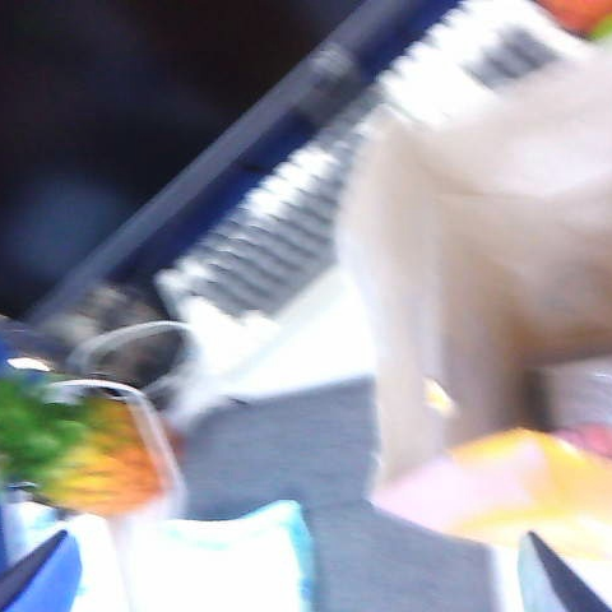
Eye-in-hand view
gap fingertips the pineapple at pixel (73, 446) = 430 mm
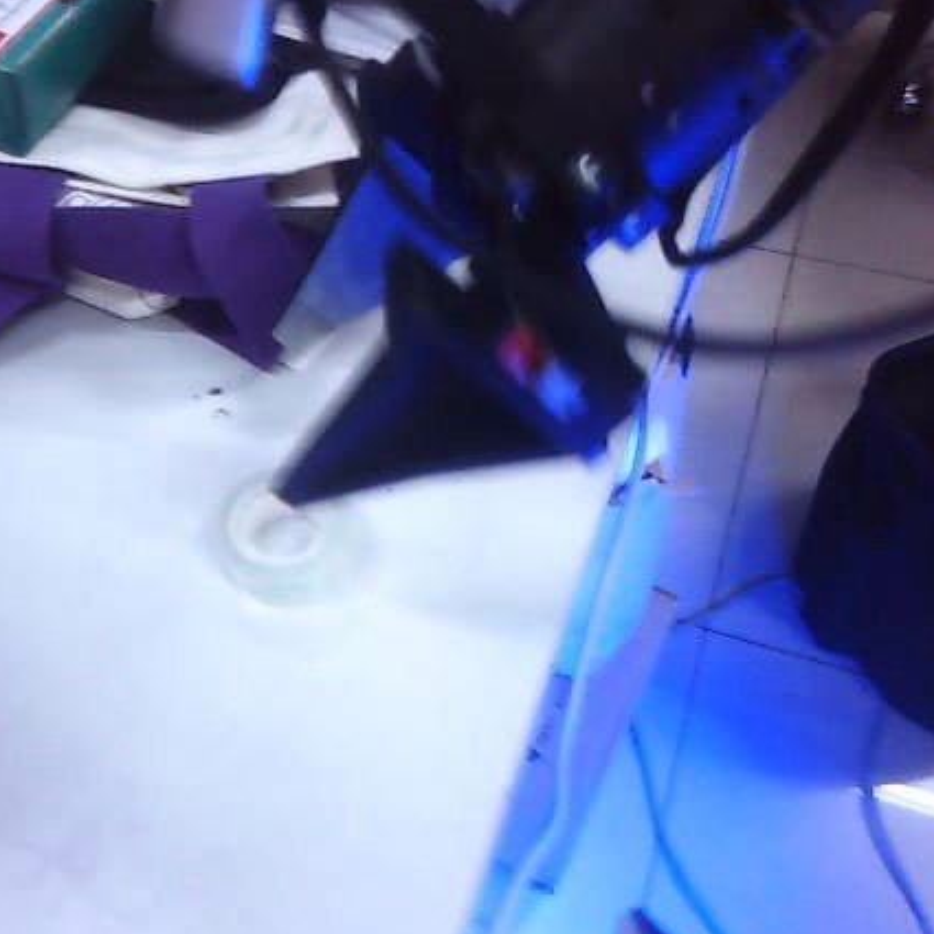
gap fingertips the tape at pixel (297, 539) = 258 mm
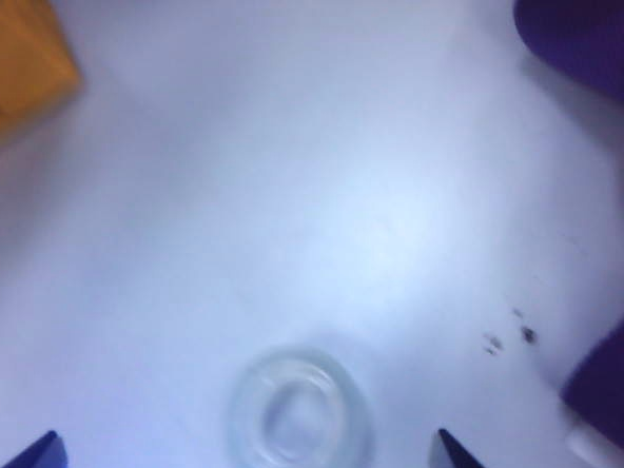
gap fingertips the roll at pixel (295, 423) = 80 mm
